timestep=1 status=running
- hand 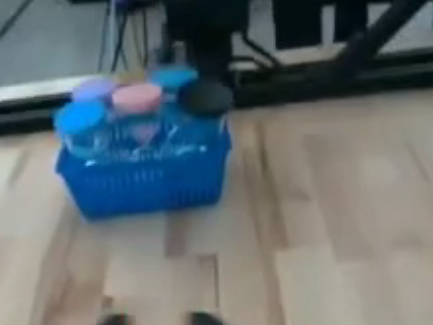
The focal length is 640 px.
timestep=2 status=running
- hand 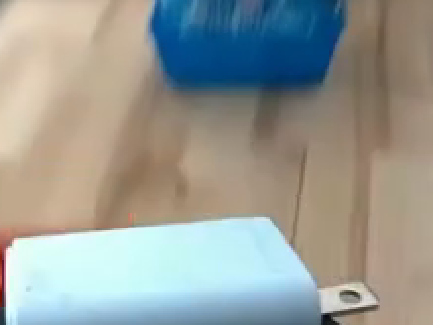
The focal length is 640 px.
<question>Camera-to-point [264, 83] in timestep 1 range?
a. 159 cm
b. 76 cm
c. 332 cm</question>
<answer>b.</answer>
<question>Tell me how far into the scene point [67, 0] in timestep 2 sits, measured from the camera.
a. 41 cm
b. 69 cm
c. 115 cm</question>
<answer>b.</answer>
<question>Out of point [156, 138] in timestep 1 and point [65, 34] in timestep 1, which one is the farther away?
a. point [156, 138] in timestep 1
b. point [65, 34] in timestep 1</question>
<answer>b.</answer>
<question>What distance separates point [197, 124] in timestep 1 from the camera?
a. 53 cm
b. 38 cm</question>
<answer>a.</answer>
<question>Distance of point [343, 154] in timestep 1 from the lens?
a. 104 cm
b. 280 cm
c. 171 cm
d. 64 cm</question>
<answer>d.</answer>
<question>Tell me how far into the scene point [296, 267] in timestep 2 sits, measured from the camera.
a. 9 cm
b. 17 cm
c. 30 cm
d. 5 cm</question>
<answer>a.</answer>
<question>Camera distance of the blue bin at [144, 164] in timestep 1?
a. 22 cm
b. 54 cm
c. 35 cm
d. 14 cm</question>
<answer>b.</answer>
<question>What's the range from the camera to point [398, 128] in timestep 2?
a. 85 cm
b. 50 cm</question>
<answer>b.</answer>
